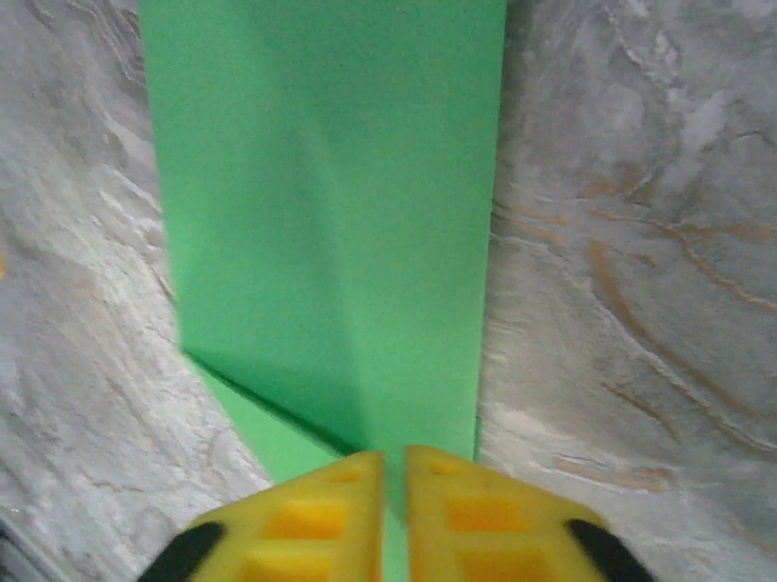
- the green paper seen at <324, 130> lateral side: Left.
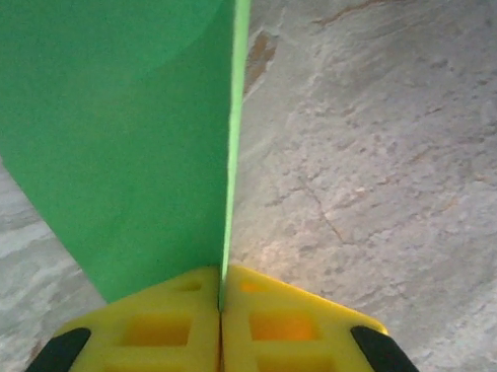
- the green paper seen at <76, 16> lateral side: Left.
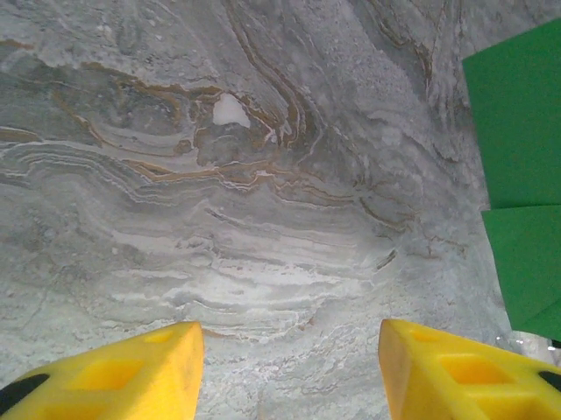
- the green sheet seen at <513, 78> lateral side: Right.
